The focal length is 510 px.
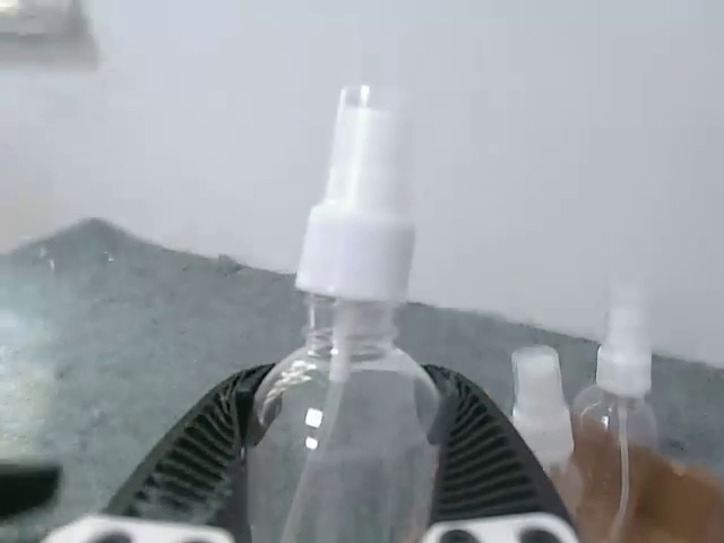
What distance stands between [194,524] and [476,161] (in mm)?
397

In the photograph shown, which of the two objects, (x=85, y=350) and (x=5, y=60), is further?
(x=5, y=60)

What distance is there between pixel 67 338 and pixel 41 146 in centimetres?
33.9

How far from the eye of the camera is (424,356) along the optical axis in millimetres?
431

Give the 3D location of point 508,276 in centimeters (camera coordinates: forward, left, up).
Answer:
(47.1, -12.6, -0.4)

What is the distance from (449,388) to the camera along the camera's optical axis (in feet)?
0.37

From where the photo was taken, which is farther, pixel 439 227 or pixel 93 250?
pixel 93 250

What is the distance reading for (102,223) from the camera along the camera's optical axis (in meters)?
0.69

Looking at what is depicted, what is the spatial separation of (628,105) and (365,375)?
34.6 cm

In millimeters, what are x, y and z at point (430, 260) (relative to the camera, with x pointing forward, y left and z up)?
(500, -57, 11)

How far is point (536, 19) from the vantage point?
36.4cm

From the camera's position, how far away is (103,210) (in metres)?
0.68

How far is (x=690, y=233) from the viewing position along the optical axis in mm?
388

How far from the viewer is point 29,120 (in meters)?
0.66

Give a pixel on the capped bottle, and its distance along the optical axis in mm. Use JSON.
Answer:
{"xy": [345, 379], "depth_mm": 107}

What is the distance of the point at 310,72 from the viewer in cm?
46.2

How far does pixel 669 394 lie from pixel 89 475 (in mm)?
419

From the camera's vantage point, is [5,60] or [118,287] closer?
[118,287]
